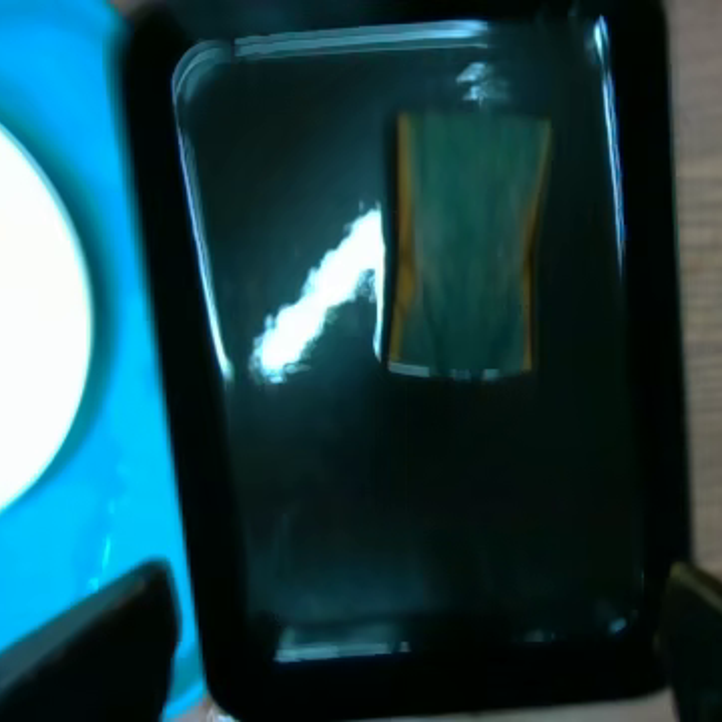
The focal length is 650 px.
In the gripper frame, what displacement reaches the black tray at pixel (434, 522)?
6 mm to the right, then 106 mm down, then 150 mm forward

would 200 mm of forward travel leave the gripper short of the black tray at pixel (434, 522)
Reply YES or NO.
NO

